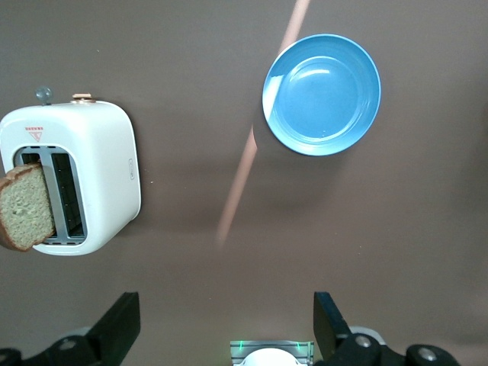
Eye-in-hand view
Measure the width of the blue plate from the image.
19.7 centimetres
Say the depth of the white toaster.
41.5 centimetres
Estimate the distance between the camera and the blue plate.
51.3 centimetres
